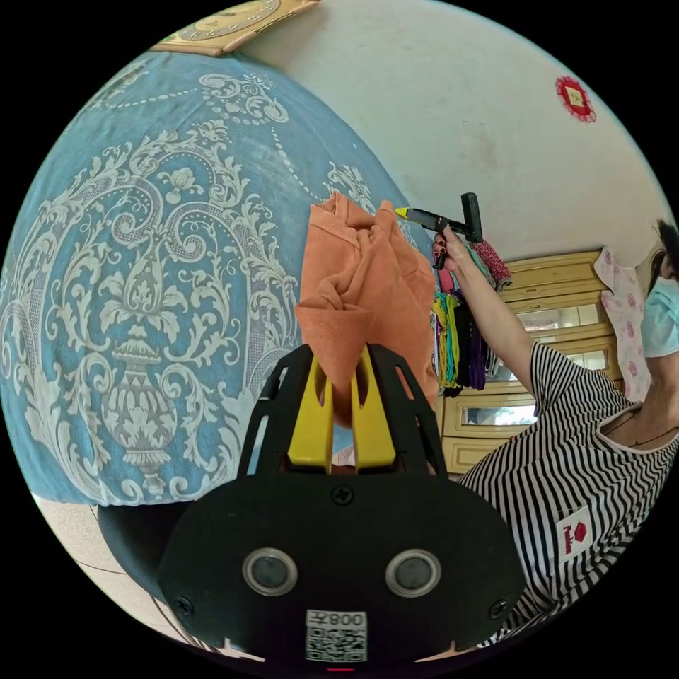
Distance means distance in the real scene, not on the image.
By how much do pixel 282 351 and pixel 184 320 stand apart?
5.60 inches

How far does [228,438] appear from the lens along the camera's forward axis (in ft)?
0.65

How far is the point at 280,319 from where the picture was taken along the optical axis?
28.7 centimetres

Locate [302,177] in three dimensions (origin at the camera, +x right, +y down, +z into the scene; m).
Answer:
(-0.087, -0.369, 0.340)

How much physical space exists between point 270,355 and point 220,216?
0.698ft

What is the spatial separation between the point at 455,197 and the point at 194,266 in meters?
1.42

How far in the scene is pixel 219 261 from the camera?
21.5 cm

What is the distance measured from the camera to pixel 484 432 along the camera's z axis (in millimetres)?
1577

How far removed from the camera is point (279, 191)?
294 mm

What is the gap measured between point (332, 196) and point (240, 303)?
36.5 cm

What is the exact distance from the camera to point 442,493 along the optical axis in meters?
0.05

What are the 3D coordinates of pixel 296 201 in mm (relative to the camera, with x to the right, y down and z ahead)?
(-89, -284, 327)

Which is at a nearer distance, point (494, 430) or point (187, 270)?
point (187, 270)

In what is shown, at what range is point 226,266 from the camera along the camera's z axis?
0.732ft

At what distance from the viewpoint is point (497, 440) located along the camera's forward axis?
1.48 meters

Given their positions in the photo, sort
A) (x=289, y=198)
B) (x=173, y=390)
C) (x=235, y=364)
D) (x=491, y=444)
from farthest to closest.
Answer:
(x=491, y=444) → (x=289, y=198) → (x=235, y=364) → (x=173, y=390)

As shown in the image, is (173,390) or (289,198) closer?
(173,390)

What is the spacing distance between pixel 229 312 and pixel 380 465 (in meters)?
0.24

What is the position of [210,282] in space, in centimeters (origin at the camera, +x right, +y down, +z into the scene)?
(-16.1, -7.7, 20.5)

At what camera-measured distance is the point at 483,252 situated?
1193 millimetres

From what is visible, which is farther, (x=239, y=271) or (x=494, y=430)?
(x=494, y=430)

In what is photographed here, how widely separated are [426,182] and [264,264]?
1.16m

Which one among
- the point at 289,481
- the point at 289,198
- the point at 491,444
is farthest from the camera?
the point at 491,444
